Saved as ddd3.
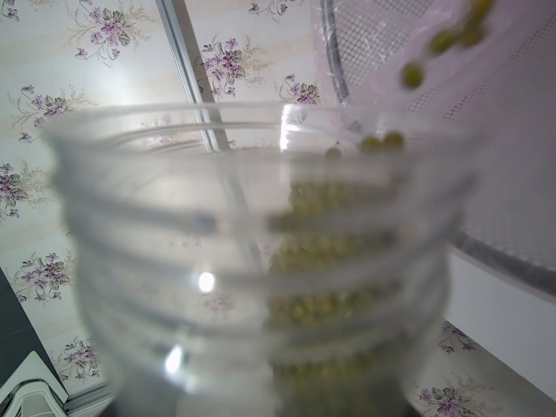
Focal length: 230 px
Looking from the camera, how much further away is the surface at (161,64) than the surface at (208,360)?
Something like 28.5 centimetres.
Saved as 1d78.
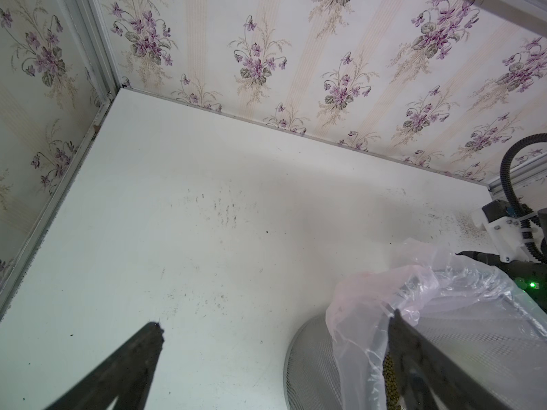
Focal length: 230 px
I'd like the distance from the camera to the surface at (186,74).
I'd estimate 51.5 centimetres.
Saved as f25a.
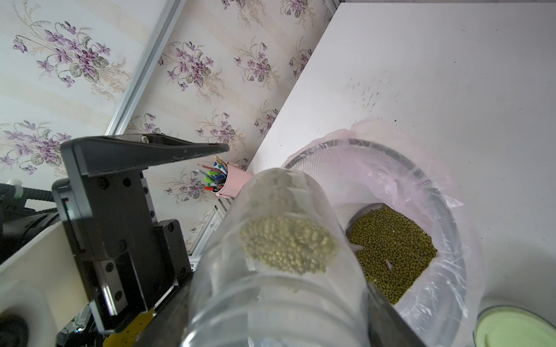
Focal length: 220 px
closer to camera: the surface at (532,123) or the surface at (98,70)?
It's the surface at (532,123).
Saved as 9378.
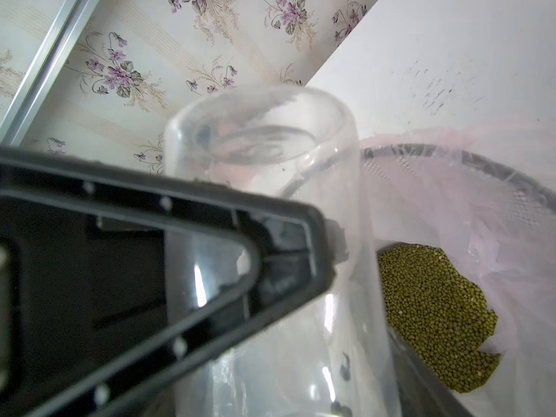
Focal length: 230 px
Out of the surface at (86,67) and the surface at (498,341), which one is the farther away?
The surface at (86,67).
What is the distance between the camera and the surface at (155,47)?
About 46.4 centimetres.
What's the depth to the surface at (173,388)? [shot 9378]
It's roughly 7.7 centimetres from the lens.
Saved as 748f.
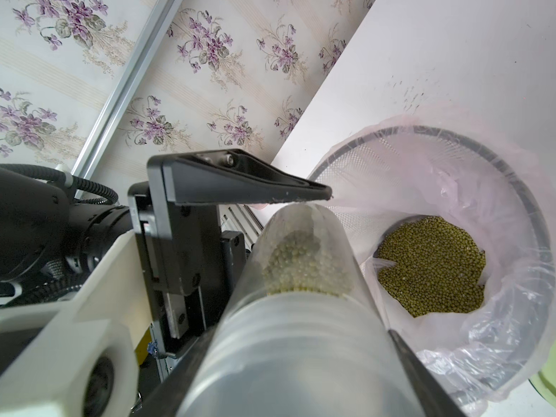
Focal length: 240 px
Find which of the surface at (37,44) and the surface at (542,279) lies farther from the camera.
I think the surface at (37,44).
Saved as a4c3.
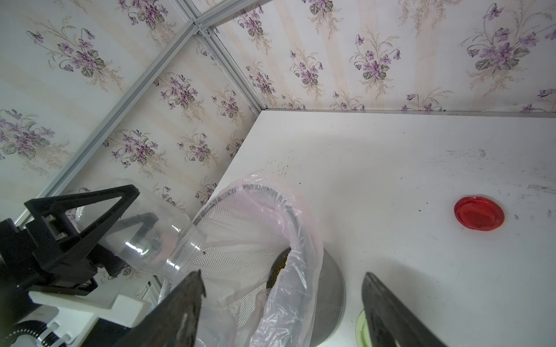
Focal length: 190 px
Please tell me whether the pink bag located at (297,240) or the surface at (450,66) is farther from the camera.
The farther one is the surface at (450,66).
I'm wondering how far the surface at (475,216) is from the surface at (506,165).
Somewhere around 12.0 centimetres.
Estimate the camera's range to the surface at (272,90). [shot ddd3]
The surface at (272,90) sits about 57.5 centimetres away.
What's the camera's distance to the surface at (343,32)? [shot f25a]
Somewhere near 65.8 centimetres.
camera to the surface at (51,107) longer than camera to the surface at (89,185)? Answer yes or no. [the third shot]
Yes.
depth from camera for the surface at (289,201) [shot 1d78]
The depth is 52.3 centimetres.
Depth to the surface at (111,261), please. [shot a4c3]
About 22.6 centimetres.
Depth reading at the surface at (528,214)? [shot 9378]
I'd say 11.2 centimetres.
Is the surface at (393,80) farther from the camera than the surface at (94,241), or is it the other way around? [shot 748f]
The surface at (393,80) lies farther out.
